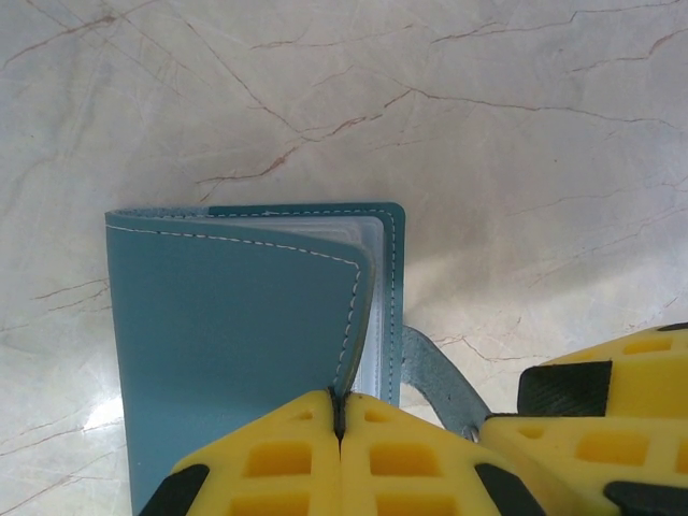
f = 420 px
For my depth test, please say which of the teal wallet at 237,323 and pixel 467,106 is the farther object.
Of the two, the teal wallet at 237,323 and pixel 467,106, the farther is pixel 467,106.
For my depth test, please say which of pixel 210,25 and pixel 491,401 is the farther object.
Of the two, pixel 210,25 and pixel 491,401, the farther is pixel 491,401.
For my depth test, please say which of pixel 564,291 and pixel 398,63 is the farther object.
Of the two, pixel 564,291 and pixel 398,63, the farther is pixel 564,291.
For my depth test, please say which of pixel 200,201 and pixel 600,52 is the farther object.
Of the two, pixel 200,201 and pixel 600,52, the farther is pixel 600,52.
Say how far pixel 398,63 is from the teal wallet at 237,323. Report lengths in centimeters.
The segment joining pixel 398,63 and the teal wallet at 237,323 has a length of 8.7 cm.
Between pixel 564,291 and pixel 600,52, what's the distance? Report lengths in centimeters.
The direct distance between pixel 564,291 and pixel 600,52 works out to 8.4 cm.
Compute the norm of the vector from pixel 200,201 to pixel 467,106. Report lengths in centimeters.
The estimated distance from pixel 467,106 to pixel 200,201 is 8.7 cm.
